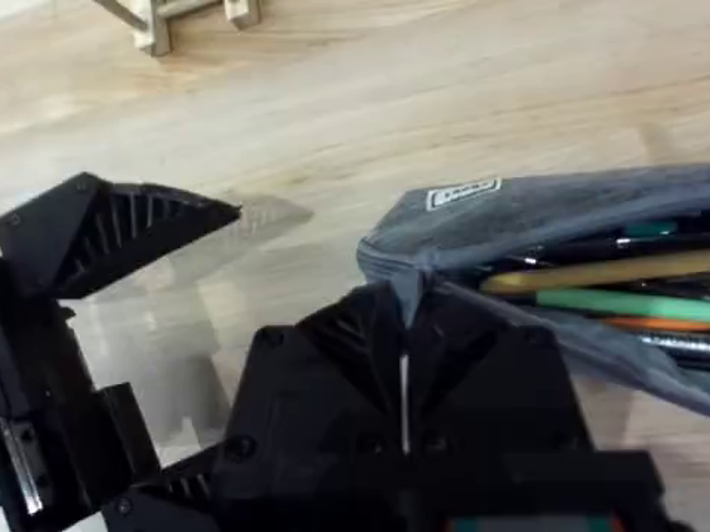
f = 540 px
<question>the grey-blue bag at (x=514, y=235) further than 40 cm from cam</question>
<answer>nope</answer>
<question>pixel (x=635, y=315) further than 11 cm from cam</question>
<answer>yep</answer>
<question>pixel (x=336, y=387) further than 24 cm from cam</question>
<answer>nope</answer>
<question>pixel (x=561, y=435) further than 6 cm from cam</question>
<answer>yep</answer>
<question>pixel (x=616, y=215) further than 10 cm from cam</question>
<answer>yep</answer>
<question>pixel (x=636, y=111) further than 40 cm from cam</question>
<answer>nope</answer>
